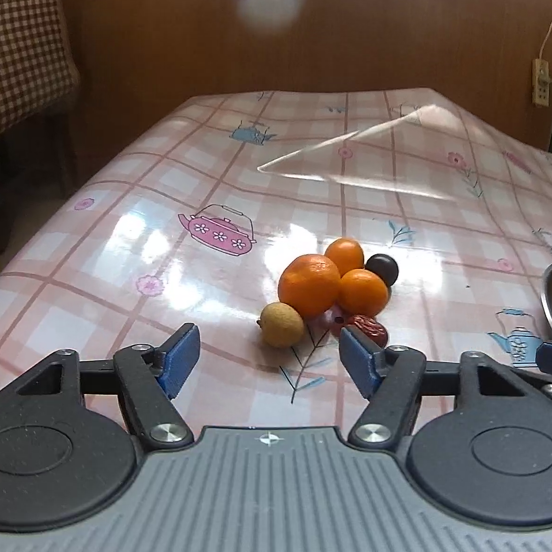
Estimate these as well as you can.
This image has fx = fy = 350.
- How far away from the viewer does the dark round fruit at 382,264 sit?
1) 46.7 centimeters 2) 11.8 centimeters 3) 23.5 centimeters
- 3
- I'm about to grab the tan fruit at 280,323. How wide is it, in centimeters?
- 2.3 centimeters.
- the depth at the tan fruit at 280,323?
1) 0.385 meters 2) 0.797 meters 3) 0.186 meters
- 3
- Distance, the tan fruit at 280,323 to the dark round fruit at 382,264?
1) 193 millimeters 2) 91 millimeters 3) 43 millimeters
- 2
